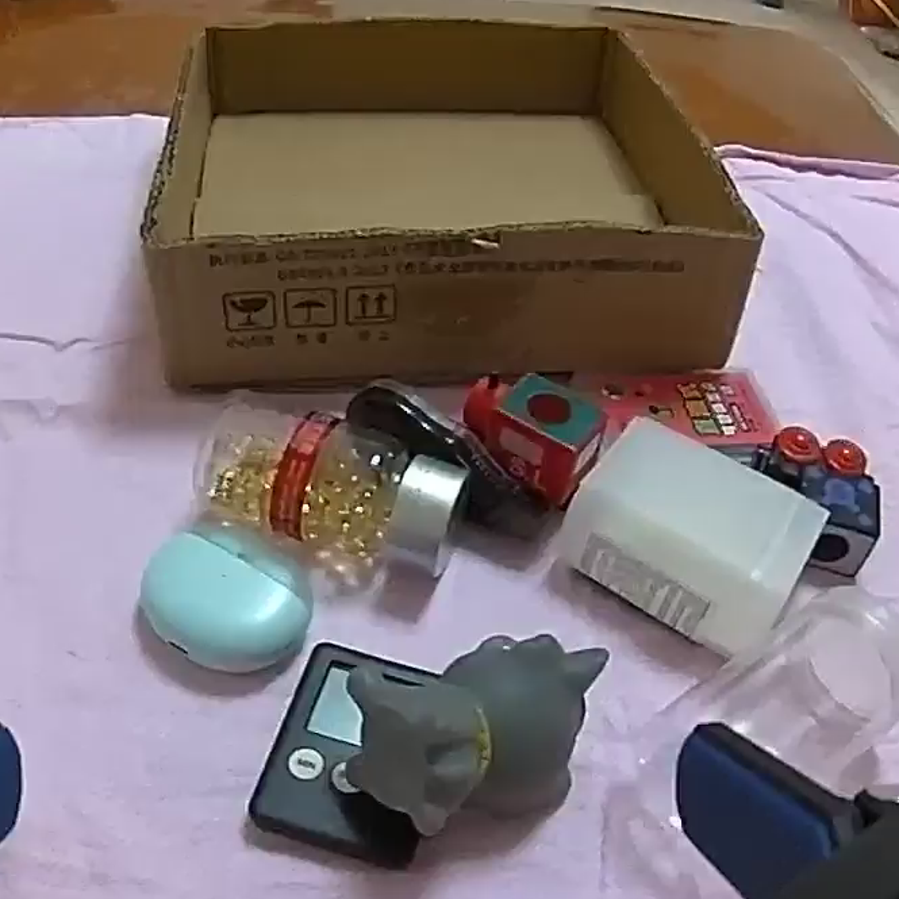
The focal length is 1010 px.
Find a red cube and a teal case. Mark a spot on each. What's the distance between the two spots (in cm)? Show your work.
Red cube: at (533, 430), depth: about 35.2 cm
Teal case: at (222, 599), depth: about 33.1 cm
Difference across the image: about 12.1 cm
Depth difference = 35.2 - 33.1 = 2.1 cm
Distance = sqrt(difference across the image^2 + depth difference^2) = sqrt(12.1^2 + 2.1^2) = 12.3 cm
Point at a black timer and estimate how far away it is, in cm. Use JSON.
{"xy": [330, 761], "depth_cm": 30.4}
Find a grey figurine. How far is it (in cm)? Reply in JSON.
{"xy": [479, 727], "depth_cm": 27.0}
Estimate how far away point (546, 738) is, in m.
0.279
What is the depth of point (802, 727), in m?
0.314
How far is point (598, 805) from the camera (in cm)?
30.5
